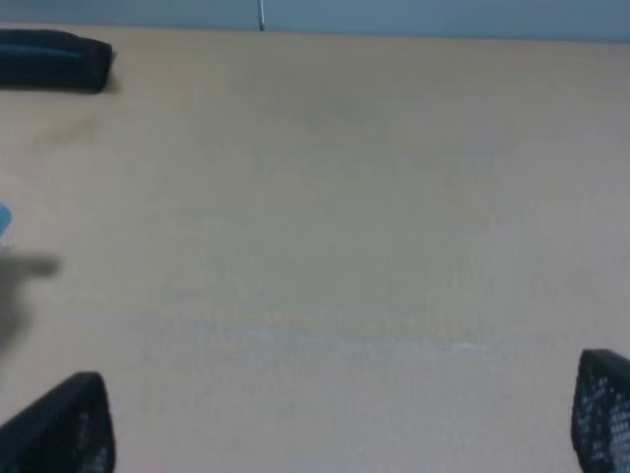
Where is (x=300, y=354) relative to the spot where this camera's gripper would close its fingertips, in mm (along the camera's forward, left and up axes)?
(267, 12, -44)

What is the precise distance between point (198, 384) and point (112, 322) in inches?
3.10

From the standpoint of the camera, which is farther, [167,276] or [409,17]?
[409,17]

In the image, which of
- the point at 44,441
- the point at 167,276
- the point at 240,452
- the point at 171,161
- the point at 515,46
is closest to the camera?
the point at 44,441

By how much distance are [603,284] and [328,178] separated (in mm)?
223

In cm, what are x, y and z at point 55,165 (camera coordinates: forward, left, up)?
(50.8, 21.8, 6.4)

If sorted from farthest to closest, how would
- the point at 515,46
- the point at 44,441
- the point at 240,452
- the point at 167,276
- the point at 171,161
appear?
the point at 515,46
the point at 171,161
the point at 167,276
the point at 240,452
the point at 44,441

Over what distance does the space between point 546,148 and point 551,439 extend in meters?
0.272

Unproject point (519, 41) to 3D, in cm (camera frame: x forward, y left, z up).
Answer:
(64.6, -22.3, 21.4)

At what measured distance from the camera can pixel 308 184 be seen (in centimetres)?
49.5

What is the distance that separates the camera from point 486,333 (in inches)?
15.65

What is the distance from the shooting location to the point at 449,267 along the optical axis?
1.427ft

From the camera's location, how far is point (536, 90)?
1.916ft

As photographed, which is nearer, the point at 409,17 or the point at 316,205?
the point at 316,205

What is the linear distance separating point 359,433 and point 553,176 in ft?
0.928

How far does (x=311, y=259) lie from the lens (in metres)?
0.440

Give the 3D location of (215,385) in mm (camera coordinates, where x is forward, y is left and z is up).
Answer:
(373, 61, -91)

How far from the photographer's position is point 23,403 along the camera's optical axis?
366 mm

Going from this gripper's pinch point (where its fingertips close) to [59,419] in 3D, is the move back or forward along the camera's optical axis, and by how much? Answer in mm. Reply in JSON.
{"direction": "back", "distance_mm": 22}

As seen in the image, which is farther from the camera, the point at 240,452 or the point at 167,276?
the point at 167,276

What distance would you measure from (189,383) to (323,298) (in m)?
0.107

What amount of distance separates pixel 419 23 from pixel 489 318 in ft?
1.228

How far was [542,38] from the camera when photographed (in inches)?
25.57

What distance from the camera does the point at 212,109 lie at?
0.564 metres

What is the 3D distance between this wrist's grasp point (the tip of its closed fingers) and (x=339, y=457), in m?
0.242

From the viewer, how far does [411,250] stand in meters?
0.446

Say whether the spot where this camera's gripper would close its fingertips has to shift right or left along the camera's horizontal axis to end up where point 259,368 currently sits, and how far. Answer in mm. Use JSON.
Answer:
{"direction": "left", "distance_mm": 39}
